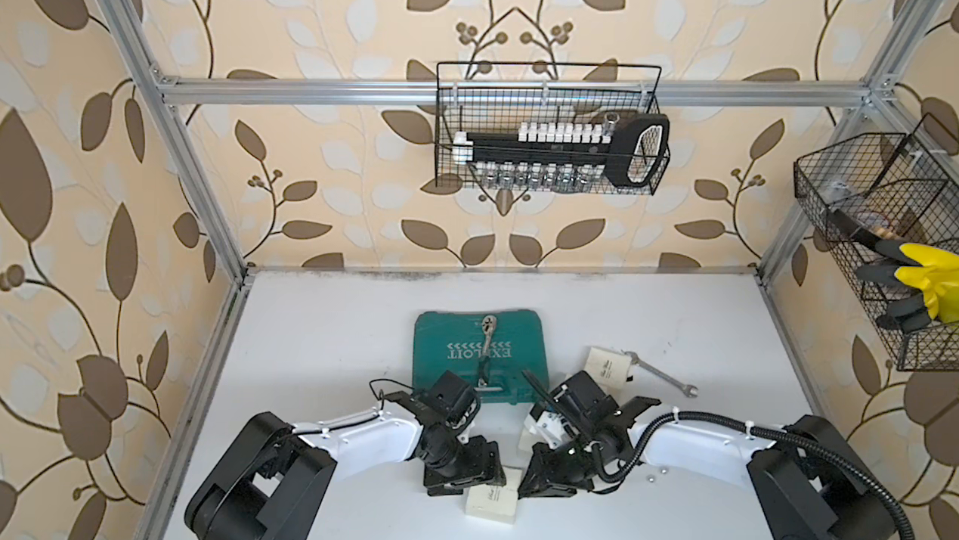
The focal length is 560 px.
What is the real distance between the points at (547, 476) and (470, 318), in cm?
38.1
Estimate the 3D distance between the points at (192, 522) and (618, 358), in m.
0.78
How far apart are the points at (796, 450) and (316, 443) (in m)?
0.45
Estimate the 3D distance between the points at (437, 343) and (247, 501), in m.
0.60
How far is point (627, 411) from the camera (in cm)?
69.2
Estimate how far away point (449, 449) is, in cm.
77.8
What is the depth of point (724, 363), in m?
1.08
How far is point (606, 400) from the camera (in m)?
0.76
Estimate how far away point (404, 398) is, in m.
0.71
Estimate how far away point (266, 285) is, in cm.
122.3
